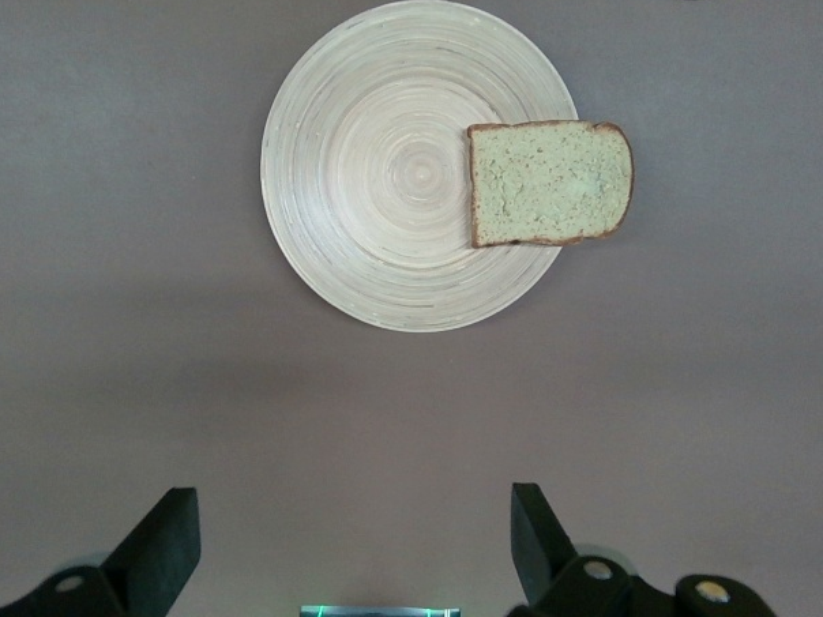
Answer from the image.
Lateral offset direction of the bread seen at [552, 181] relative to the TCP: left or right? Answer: Right, as far as I can tell.
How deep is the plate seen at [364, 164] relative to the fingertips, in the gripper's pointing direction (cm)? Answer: Approx. 37.0 cm.
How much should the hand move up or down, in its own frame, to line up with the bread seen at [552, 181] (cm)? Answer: Move 13.8 cm up.
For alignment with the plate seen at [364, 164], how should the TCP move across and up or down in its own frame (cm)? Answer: The gripper should go 1.7 cm left and 16.0 cm up.
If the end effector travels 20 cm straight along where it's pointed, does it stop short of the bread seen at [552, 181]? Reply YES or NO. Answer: YES
